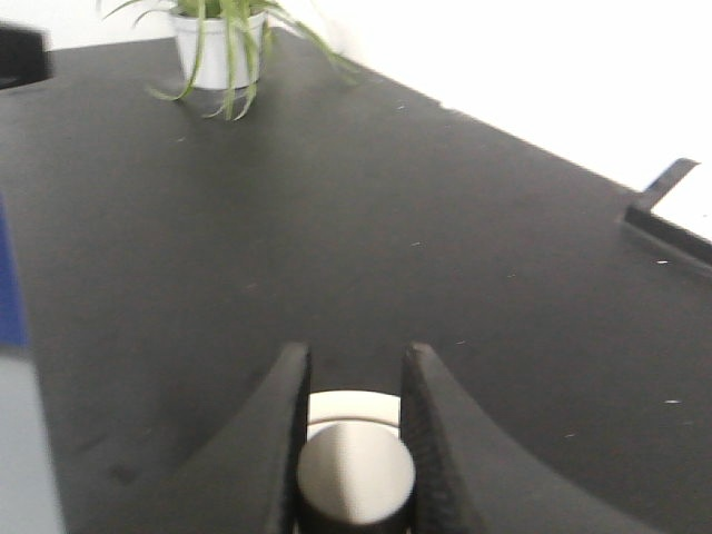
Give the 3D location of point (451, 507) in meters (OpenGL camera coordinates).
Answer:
(0.012, -0.034, -0.073)

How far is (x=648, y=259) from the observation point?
64.1 centimetres

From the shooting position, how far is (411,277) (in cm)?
59.5

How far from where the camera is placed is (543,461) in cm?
41.3

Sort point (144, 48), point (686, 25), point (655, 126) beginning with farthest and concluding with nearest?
point (144, 48), point (655, 126), point (686, 25)

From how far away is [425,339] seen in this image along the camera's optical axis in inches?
20.35

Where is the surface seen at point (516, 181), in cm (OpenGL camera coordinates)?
(22.9, 9.5, -79.2)

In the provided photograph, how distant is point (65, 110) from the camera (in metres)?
0.959

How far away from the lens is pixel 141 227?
0.660 metres

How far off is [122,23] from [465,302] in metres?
1.200

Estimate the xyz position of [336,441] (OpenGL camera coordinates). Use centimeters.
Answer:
(-0.4, -3.5, -10.0)

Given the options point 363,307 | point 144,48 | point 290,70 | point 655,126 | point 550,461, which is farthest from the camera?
point 144,48

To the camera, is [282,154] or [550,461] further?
[282,154]

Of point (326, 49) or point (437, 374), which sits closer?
point (437, 374)

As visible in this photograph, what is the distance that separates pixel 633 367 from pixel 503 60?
60.1 cm

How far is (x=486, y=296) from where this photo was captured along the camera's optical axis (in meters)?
0.573

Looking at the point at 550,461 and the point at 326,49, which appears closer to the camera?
the point at 550,461

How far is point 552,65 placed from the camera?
2.784 feet

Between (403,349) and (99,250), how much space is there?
1.177 ft

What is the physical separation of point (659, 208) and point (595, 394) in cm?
31.9

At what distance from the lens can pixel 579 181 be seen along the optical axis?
80.0cm

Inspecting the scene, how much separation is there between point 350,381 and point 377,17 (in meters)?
0.929

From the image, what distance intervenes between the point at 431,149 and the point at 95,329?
22.14 inches
